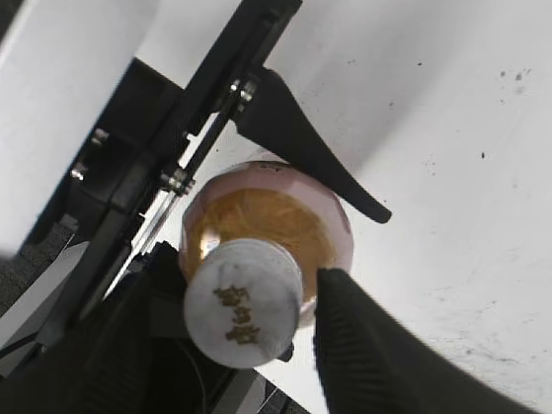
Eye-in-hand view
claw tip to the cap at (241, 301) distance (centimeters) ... 0.3
